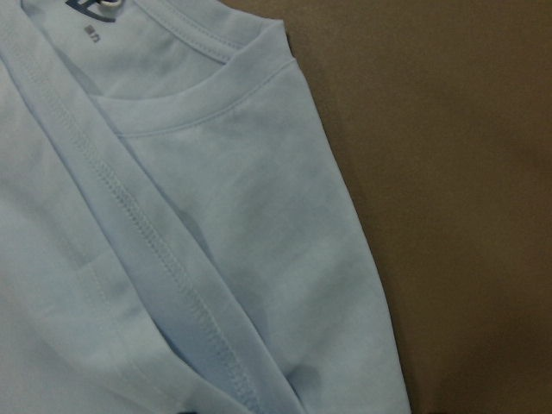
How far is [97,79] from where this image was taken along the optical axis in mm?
199

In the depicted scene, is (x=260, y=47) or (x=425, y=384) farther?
(x=260, y=47)

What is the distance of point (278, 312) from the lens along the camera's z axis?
164 mm

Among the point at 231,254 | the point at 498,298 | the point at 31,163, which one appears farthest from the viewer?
the point at 31,163

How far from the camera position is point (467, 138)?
0.503ft

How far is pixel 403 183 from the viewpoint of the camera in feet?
0.517

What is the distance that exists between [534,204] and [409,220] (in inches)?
1.73

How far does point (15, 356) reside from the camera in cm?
19.1

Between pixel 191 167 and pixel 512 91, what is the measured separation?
134 mm

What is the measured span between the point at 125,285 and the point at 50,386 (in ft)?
0.198

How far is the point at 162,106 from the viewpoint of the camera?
7.39 inches

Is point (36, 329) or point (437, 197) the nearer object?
point (437, 197)

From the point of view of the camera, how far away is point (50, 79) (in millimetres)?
206

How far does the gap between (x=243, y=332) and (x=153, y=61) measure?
133 millimetres

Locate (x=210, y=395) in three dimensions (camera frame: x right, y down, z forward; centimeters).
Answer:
(-2.8, 7.9, 16.6)

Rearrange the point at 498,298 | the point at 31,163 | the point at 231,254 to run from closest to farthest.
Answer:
the point at 498,298 → the point at 231,254 → the point at 31,163

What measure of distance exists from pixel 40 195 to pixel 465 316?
200mm

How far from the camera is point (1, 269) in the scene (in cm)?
19.8

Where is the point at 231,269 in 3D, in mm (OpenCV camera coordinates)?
(-19, 27, 171)

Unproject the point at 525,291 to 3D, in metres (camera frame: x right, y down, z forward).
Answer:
(0.089, 0.031, 0.143)

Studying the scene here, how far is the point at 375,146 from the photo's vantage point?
6.37 inches

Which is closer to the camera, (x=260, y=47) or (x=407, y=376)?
(x=407, y=376)

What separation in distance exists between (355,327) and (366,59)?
109 mm
